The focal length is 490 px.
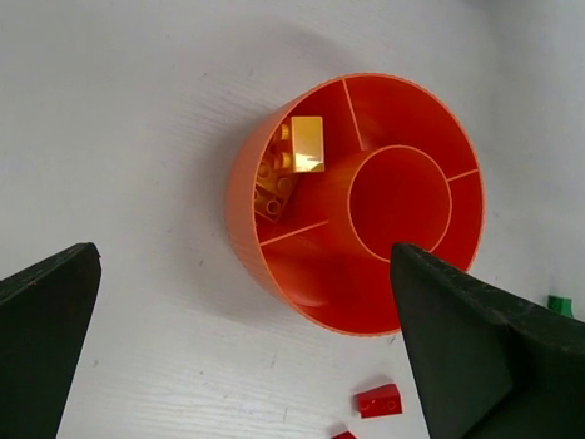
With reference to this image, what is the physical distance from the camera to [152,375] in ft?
1.080

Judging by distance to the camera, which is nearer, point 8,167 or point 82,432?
point 8,167

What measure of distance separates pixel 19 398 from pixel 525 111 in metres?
0.446

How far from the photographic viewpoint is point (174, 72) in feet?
1.075

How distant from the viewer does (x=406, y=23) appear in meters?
0.391

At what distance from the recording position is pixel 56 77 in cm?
30.1

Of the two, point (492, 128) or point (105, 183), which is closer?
point (105, 183)

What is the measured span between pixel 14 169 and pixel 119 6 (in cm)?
12.7

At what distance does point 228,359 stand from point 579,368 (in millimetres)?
306

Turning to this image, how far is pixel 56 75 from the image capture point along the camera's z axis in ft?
0.987

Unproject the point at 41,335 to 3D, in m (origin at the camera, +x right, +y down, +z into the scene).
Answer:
(-0.058, 0.027, 0.110)

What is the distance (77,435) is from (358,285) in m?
0.208

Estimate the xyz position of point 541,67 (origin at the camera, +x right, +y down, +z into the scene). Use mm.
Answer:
(221, -135, 441)

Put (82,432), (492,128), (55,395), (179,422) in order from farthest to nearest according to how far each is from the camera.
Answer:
1. (492,128)
2. (179,422)
3. (82,432)
4. (55,395)

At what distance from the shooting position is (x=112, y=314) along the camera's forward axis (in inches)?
12.55

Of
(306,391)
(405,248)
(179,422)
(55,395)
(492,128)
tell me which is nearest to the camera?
(55,395)

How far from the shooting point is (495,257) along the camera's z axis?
42.9cm

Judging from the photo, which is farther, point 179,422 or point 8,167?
point 179,422

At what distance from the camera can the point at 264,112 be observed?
0.352 m

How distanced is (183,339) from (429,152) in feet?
0.680

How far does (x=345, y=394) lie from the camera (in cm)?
38.2

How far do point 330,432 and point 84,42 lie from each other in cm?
32.9

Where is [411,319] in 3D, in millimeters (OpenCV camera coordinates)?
(32, 26, 134)
